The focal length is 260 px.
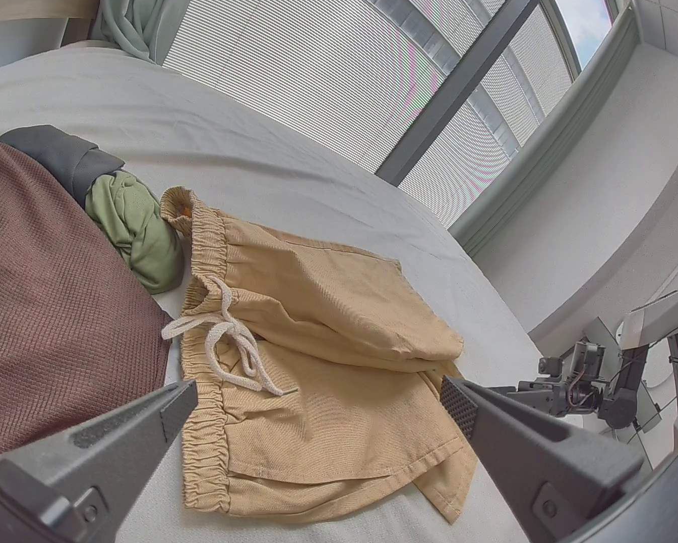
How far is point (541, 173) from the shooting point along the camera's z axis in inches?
64.09

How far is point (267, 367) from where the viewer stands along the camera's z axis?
0.708 ft

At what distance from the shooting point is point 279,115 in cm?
106.5

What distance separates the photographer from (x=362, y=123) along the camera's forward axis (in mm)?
1244

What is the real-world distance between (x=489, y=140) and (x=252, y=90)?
1.458 metres

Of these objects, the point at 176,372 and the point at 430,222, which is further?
the point at 430,222

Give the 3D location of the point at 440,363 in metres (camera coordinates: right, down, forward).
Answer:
(0.156, 0.141, 0.382)

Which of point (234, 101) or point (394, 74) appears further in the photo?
point (394, 74)

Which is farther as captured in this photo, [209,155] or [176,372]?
[209,155]

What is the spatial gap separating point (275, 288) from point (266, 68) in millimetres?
1125

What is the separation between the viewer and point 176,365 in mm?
169

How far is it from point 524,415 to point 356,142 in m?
1.450

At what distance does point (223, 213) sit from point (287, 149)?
23.45 inches

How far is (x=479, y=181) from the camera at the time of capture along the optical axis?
169.0 cm

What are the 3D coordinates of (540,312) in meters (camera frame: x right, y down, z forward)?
(1.476, 0.316, 1.659)

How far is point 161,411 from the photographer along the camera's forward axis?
0.063m

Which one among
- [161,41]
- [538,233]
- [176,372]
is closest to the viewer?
[176,372]

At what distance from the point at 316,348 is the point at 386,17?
54.87 inches

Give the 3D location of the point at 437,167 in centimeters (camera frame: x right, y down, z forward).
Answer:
(62.3, -63.2, 150.9)

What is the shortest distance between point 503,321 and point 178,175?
40.92 inches

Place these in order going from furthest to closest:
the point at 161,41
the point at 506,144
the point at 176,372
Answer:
the point at 506,144 > the point at 161,41 > the point at 176,372

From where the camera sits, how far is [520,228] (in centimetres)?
185.2

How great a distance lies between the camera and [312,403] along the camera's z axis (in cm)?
22.6
